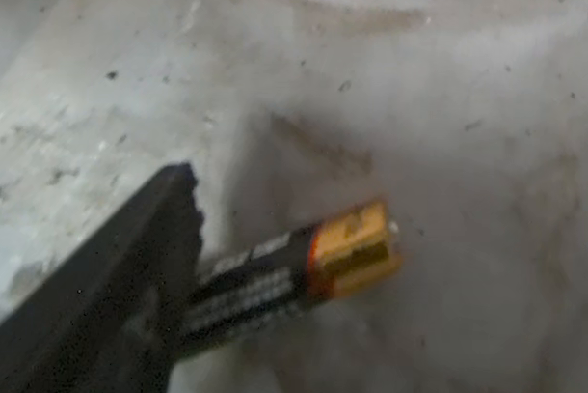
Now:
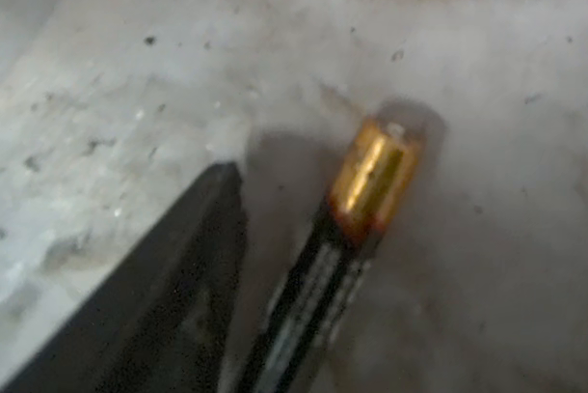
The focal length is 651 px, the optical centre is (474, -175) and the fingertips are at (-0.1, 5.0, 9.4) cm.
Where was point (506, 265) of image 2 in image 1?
[445, 284]
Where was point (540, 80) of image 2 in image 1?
[479, 108]
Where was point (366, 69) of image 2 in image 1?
[315, 99]
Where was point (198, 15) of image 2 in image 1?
[157, 51]
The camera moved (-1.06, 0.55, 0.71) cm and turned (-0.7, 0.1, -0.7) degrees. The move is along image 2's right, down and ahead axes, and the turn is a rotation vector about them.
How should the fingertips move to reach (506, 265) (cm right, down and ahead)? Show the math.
Same point in image 1: (445, 284)
Lens distortion: small
Corrected for the turn = (445, 284) rotated by (0.7, -0.1, 0.7) degrees = (439, 272)
Disparity in x = 439 - 506 = -67 px
Pixels from centre = 439 - 474 = -35 px
Depth = (focal length · move right - pixels from centre · move ahead) / disparity = (651 · (-1.06) - (-35) · 0.71) / (-67) = (-690.06 - (-24.85)) / (-67) = -665.21 / (-67) = 9.9 cm
Right of the camera ≈ 0.5 cm
Down from the camera ≈ 6.3 cm
From the fingertips = (right, down, depth) - fingertips = (0.5, 6.3, 9.9) - (-0.1, 5.0, 9.4) = (0.6, 1.3, 0.5) cm
Between the fingers? maybe
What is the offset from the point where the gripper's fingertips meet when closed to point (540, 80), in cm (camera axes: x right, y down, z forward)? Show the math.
Same point in image 1: (479, 108)
Lens distortion: small
Corrected for the turn = (479, 108) rotated by (0.7, -0.1, 0.7) degrees = (474, 99)
Disparity in x = 474 - 540 = -66 px
Pixels from centre = 474 - 474 = 0 px
Depth = (focal length · move right - pixels from centre · move ahead) / disparity = (651 · (-1.06) - 0 · 0.71) / (-66) = (-690.06 - 0) / (-66) = -690.06 / (-66) = 10.5 cm
Right of the camera ≈ 1.1 cm
Down from the camera ≈ 3.9 cm
From the fingertips = (right, down, depth) - fingertips = (1.1, 3.9, 10.5) - (-0.1, 5.0, 9.4) = (1.2, -1.1, 1.1) cm
Between the fingers? maybe
